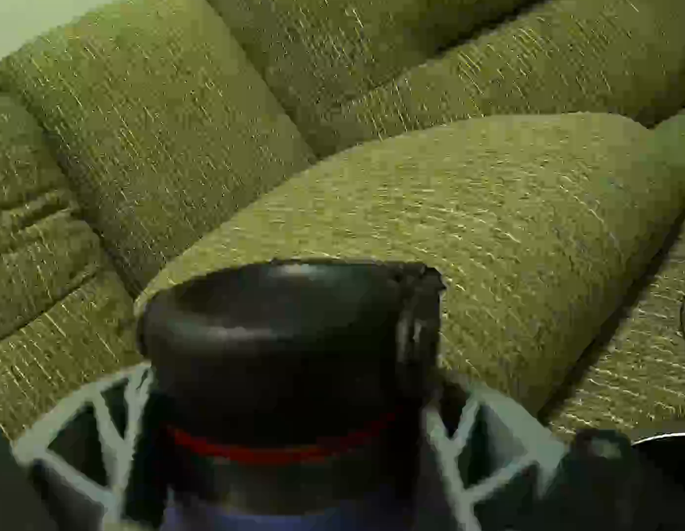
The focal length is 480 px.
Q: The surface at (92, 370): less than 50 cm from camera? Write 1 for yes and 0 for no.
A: 1
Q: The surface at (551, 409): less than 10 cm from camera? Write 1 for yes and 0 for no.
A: 0
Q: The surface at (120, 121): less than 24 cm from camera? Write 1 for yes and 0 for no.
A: 0
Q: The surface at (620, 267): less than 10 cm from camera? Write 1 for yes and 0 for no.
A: 0
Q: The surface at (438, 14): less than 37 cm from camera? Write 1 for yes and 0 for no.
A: 0
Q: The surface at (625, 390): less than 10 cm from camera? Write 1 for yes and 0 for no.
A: 0
